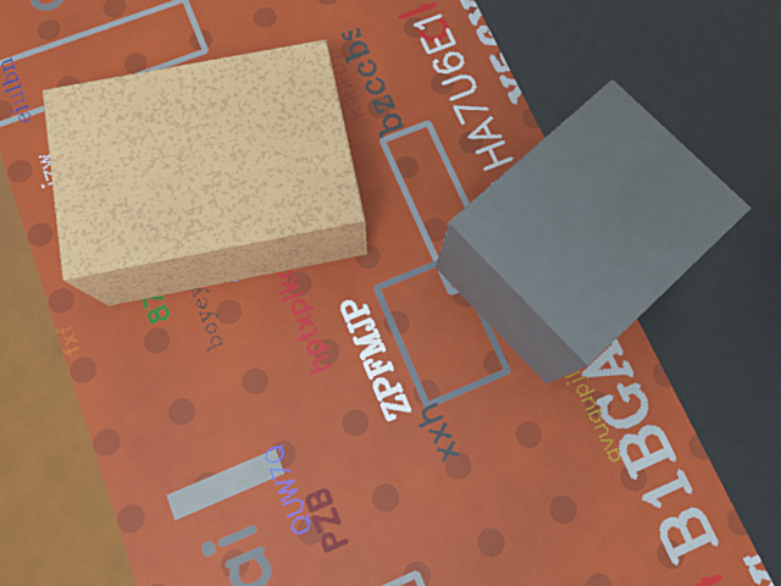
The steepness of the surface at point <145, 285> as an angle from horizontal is 90 deg.
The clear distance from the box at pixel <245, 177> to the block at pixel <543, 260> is 3.3 cm.
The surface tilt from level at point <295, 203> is 0 deg.
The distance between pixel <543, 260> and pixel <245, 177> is 12.6 cm.
